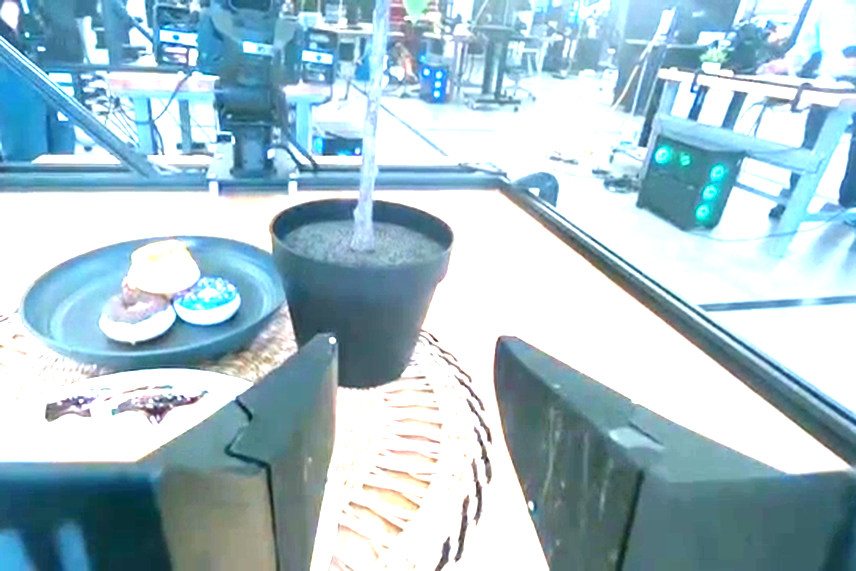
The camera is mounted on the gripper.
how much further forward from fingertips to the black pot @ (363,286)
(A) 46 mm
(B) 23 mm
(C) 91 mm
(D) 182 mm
(D)
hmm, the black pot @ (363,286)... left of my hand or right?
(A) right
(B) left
(B)
